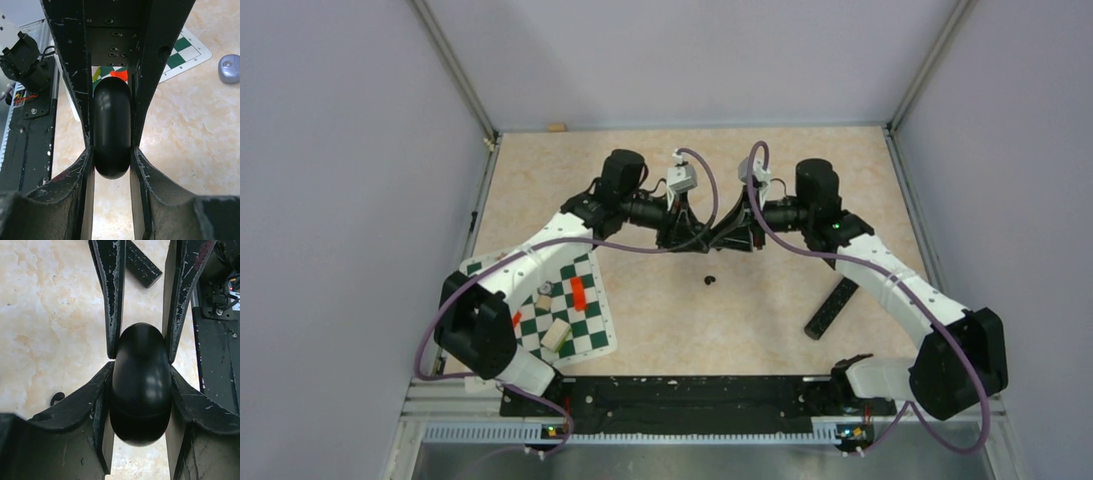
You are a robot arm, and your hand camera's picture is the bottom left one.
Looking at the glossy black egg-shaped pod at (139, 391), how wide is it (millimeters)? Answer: Around 25mm across.
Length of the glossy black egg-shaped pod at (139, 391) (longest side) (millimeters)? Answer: around 58mm
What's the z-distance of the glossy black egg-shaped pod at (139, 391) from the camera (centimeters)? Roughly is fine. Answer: I'd say 10cm.
